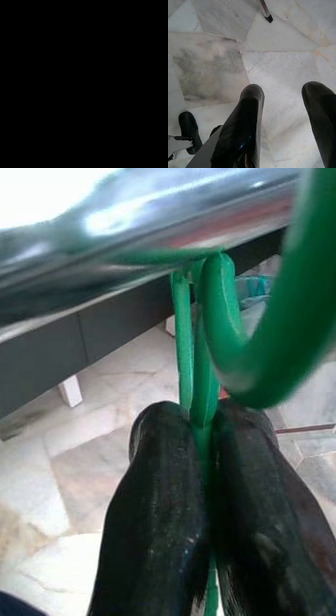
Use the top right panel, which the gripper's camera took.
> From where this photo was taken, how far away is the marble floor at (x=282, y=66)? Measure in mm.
653 millimeters.
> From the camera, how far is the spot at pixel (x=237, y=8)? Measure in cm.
66 centimeters.
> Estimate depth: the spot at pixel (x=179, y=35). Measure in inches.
27 inches.
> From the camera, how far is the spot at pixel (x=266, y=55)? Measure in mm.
656 millimeters.
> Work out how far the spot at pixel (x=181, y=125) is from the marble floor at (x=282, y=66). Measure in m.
0.52 meters.
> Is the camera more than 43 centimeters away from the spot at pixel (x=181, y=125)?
Yes.
